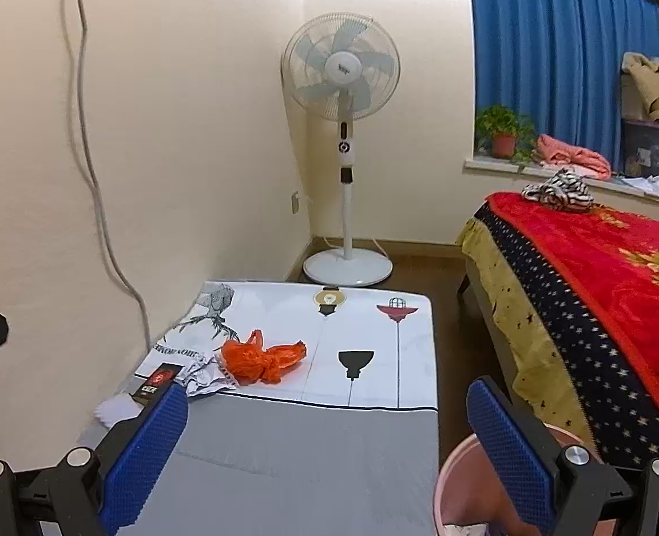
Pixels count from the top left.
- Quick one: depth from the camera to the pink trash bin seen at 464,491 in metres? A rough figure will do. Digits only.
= 0.41
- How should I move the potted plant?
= Hold the pot, keep it upright
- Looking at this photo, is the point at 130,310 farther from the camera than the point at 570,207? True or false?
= False.
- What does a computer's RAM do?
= Temporarily holds data in use
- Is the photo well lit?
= Yes, fairly evenly lit
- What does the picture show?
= A bedroom with a white standing fan in the corner, a bed with a red blanket, a grey and white covered surface with small items on it, and gripper fingers in the foreground.
